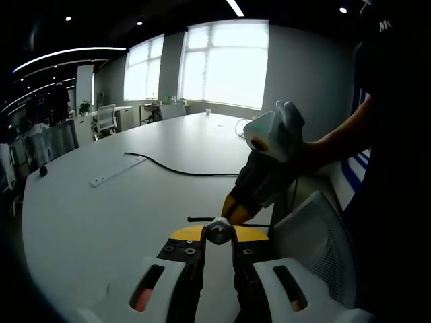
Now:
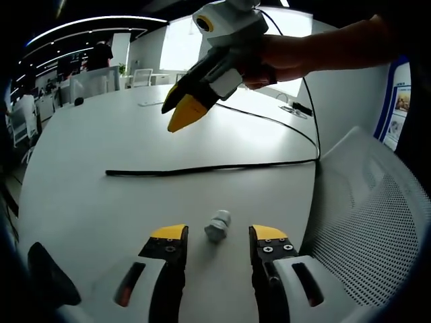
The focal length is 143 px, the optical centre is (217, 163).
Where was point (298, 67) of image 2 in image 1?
moved
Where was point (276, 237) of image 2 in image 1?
on the gripper
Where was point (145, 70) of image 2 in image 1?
[109, 106]
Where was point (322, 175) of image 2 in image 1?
hidden
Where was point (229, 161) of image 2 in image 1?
hidden
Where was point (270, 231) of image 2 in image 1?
on the gripper
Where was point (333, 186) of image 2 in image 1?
hidden
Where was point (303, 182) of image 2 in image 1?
hidden
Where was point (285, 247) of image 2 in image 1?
on the gripper
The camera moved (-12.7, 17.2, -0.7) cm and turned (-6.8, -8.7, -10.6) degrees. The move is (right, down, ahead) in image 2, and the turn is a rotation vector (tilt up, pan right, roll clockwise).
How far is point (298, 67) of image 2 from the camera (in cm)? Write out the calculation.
In image 1: it moved, so can't triangulate
Estimated depth ≈ 13.2 cm
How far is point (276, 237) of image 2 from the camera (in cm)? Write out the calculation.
In image 1: it moves with the camera, so can't triangulate
Estimated depth ≈ 8.5 cm
